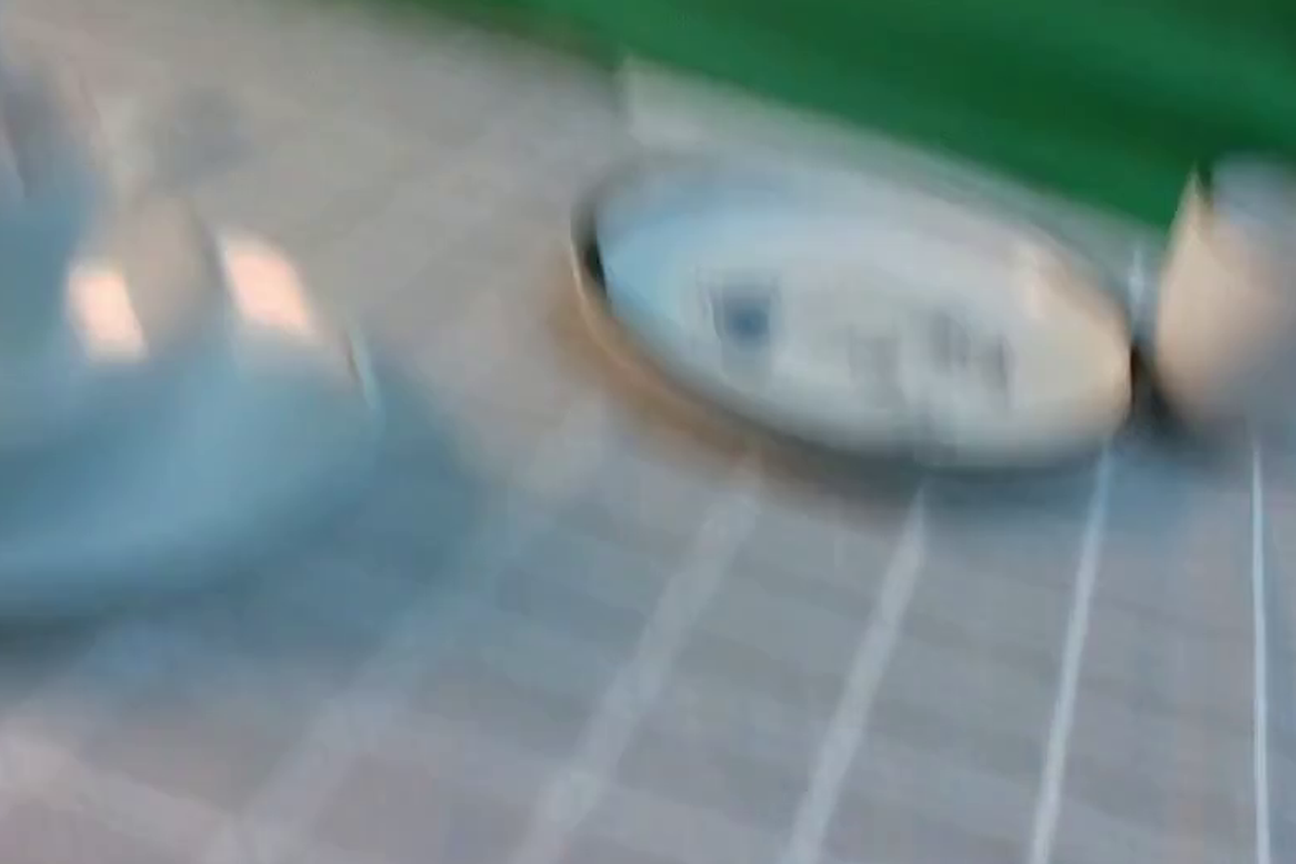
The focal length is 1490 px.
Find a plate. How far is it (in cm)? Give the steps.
Position in the image: (876, 319)
Edge pixels: (578, 272), (1129, 357)
Span in pixels = sqrt((1129 - 578)^2 + (357 - 272)^2) = 558 px
Physical span ≈ 17.2 cm
Depth = focal length * physical span / span in pixels = 1490 * 17.2 / 558 = 45.9 cm
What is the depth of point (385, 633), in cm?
31.5
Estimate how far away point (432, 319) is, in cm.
41.5
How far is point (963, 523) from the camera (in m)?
0.398
